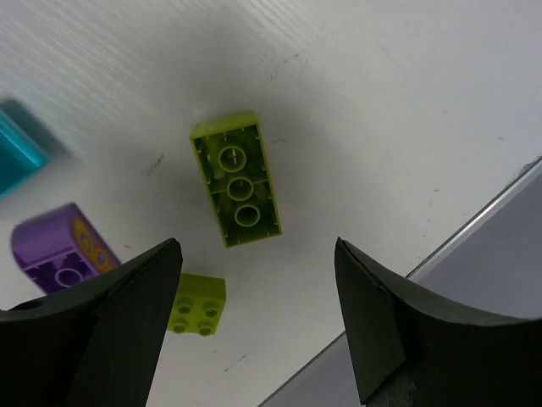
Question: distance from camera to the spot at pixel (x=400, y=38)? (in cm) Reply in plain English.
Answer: From where the picture was taken, the spot at pixel (x=400, y=38) is about 16 centimeters away.

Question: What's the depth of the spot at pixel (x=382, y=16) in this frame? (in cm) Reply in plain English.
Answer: The spot at pixel (x=382, y=16) is at a depth of 15 centimeters.

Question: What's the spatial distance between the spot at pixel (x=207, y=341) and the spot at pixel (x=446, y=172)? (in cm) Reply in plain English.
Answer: Measured in 3D, the distance from the spot at pixel (x=207, y=341) to the spot at pixel (x=446, y=172) is 20 centimeters.

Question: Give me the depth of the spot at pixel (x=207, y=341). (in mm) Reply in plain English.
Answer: Seen from the camera, the spot at pixel (x=207, y=341) lies at a depth of 248 millimeters.

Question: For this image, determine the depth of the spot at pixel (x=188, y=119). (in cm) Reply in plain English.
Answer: The camera sees the spot at pixel (x=188, y=119) at a depth of 16 centimeters.

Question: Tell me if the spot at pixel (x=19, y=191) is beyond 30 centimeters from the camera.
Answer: no

